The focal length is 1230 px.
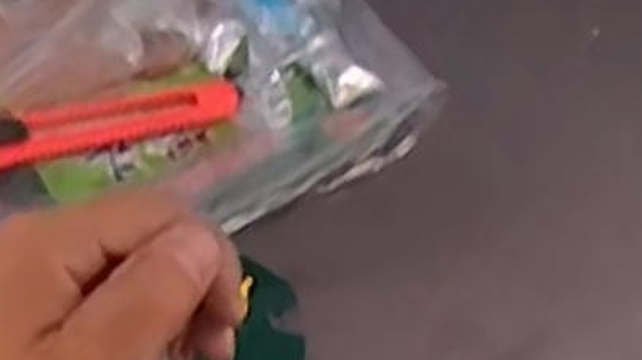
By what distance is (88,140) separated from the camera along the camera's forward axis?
536 mm

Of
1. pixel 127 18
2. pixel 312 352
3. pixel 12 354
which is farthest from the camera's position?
pixel 127 18

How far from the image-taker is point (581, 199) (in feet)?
1.76

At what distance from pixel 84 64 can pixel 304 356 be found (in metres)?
0.17

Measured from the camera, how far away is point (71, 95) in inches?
21.66

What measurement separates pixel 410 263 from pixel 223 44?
139 millimetres

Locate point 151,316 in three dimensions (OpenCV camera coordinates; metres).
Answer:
(-0.044, 0.035, 0.314)

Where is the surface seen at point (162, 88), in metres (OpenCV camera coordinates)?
(-0.074, -0.043, 0.575)

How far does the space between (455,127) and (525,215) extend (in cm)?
7.4

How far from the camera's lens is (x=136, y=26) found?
0.55 meters

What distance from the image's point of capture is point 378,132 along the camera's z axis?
53.3 centimetres

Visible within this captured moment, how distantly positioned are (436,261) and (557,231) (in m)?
0.05

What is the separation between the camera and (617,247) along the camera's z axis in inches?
20.81

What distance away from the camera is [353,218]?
564 millimetres

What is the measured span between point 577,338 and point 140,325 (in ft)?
0.83

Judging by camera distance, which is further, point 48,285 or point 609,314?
point 609,314

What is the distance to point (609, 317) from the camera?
1.696 ft

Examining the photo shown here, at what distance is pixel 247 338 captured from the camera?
0.49m

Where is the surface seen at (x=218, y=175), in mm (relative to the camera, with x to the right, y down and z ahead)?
(-44, -2, 524)

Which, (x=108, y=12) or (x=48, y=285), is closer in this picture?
(x=48, y=285)

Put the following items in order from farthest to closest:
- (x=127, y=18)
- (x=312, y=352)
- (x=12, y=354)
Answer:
1. (x=127, y=18)
2. (x=312, y=352)
3. (x=12, y=354)

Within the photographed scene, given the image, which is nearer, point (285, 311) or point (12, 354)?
point (12, 354)

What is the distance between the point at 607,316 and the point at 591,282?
15 millimetres
